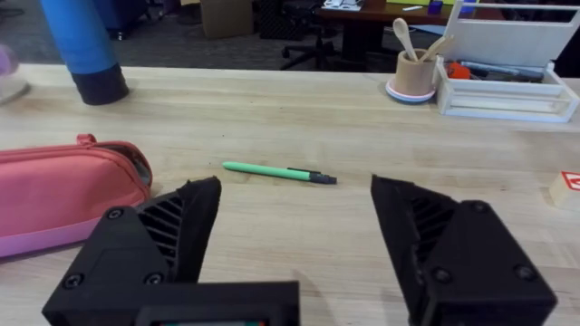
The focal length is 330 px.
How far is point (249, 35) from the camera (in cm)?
317.9
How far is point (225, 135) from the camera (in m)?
0.483
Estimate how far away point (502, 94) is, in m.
0.516
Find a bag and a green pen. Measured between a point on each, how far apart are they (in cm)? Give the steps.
Bag: pixel (65, 182), depth ≈ 31.2 cm
Green pen: pixel (314, 177), depth ≈ 40.2 cm
Offset in the image plane ≈ 24.0 cm
Depth offset = 40.2 - 31.2 = 9.0 cm
Total distance = √(offset in the image plane² + depth offset²) = √(24.0² + 9.0²) = 25.6 cm
